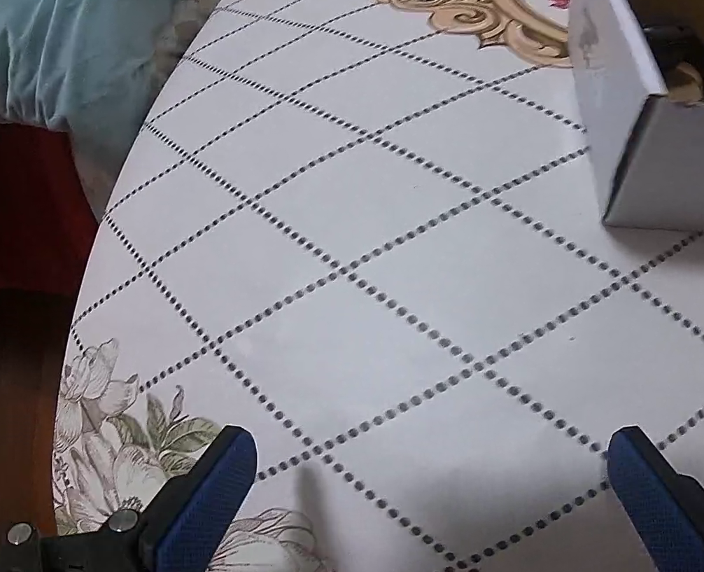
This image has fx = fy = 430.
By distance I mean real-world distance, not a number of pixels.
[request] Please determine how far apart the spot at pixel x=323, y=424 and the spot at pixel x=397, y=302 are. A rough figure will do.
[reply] 5 centimeters
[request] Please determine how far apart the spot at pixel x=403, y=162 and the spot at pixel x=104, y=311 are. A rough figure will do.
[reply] 17 centimeters
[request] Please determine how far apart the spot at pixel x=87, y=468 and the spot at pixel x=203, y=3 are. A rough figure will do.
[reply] 40 centimeters
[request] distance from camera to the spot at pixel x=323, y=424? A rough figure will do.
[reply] 14 centimeters
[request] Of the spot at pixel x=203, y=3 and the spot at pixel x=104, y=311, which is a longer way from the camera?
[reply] the spot at pixel x=203, y=3
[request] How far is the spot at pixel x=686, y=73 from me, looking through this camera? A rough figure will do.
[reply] 16 centimeters
